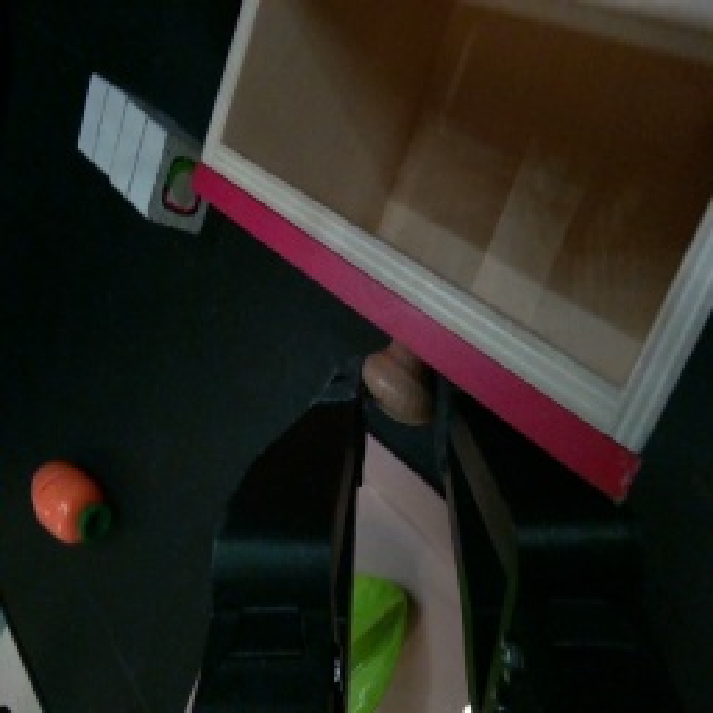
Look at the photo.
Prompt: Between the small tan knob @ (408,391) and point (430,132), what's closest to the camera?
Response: The small tan knob @ (408,391)

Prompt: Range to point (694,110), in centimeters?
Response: 13.0 cm

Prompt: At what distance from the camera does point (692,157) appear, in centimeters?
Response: 13.0 cm

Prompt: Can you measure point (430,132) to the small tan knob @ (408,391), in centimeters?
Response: 9.7 cm

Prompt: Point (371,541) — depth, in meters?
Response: 0.187 m

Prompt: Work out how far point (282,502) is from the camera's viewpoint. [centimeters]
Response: 8.1 cm

